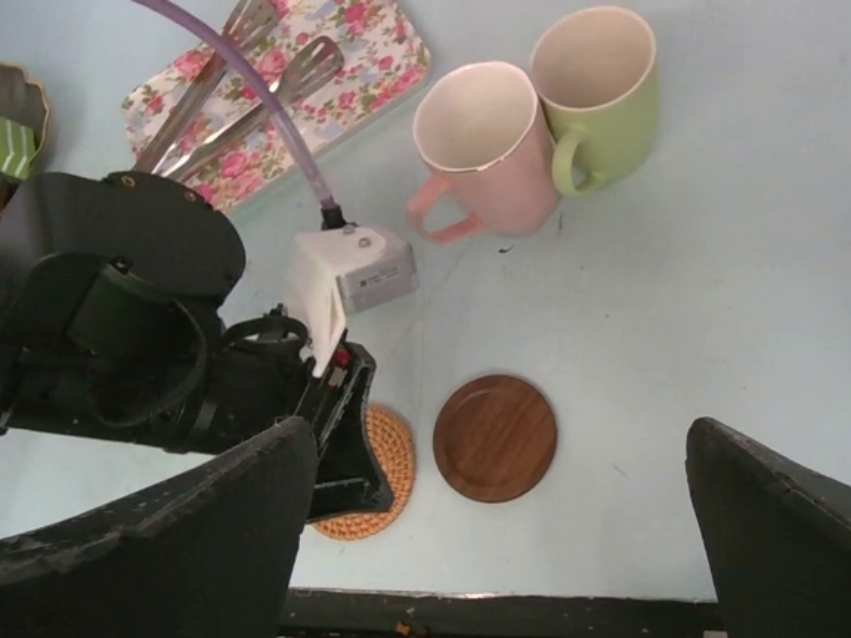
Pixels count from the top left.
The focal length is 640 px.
required jaw opening for the round dark wooden coaster at 497,420 (centimetres): 9
the round woven straw-coloured coaster at 401,461 depth estimate (centimetres): 46
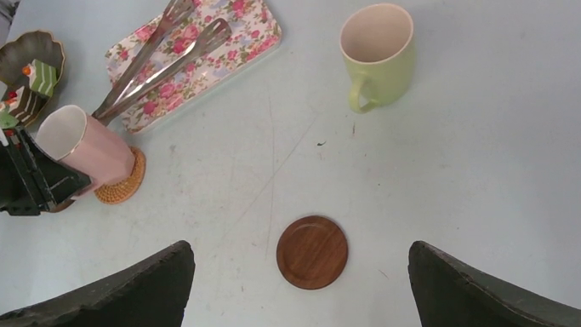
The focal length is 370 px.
the yellow mug at 376,33 depth estimate (centimetres): 43
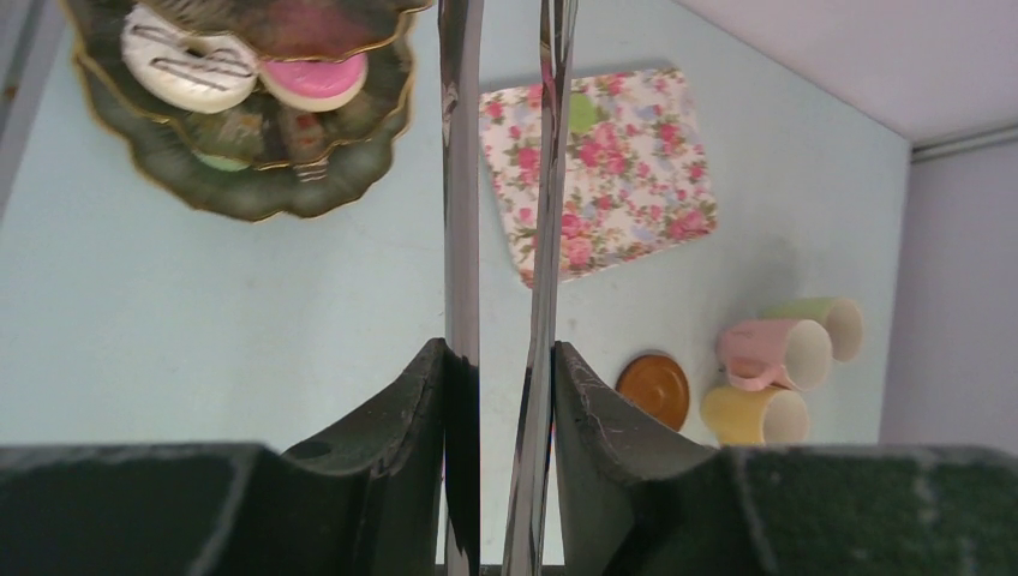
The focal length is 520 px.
the flowered tray depth estimate (centimetres): 63
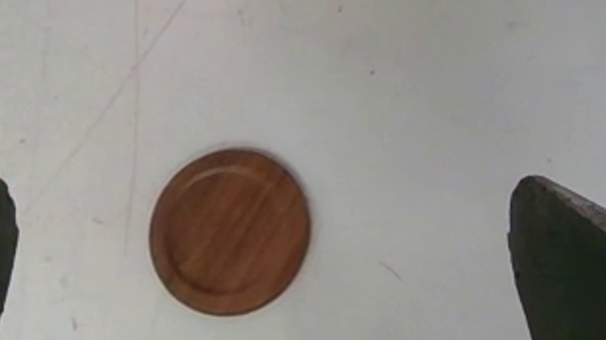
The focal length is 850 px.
the round dark wooden coaster at 233,215 depth estimate (centimetres): 46
